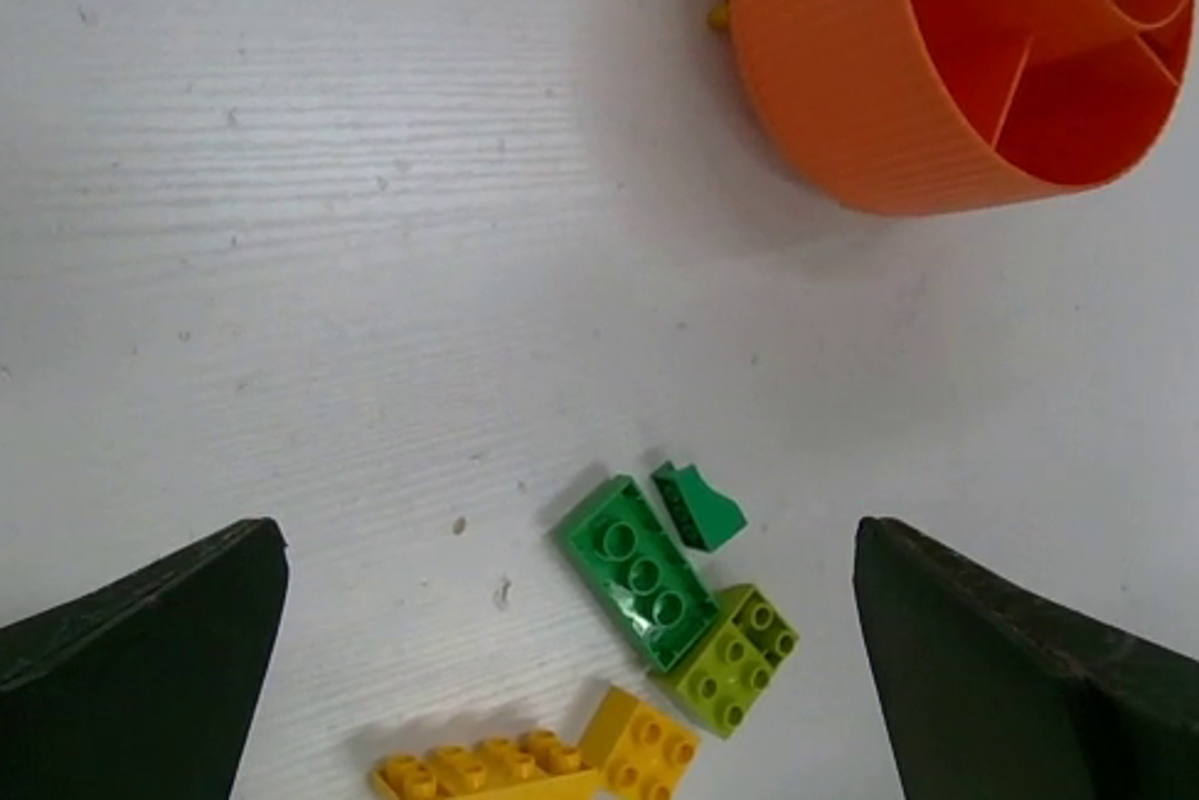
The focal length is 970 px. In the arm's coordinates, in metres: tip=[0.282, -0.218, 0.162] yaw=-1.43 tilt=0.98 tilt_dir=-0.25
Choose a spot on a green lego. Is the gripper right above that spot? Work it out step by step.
Green lego: at (619, 542)
Where the gripper would land: (326, 483)
Gap right in the picture ≈ 0.096 m
Gap up in the picture ≈ -0.023 m
Picture right, in the arm's axes = (cos(yaw), sin(yaw)) = (cos(-1.43), sin(-1.43)) = (0.140, -0.990)
Picture up, in the arm's axes = (-sin(yaw), cos(yaw)) = (0.990, 0.140)
Move = gap right · picture right + gap up · picture up = 0.096 · (0.140, -0.990) + (-0.023) · (0.990, 0.140) = (-0.009, -0.098) m
Goal = tip + move = (0.282, -0.218) + (-0.009, -0.098) = (0.273, -0.316) m
Distance to move = √((-0.009)² + (-0.098)²) = 0.098 m
Lined up (within 0.02 m)? 0.098 ≥ 0.02, so no
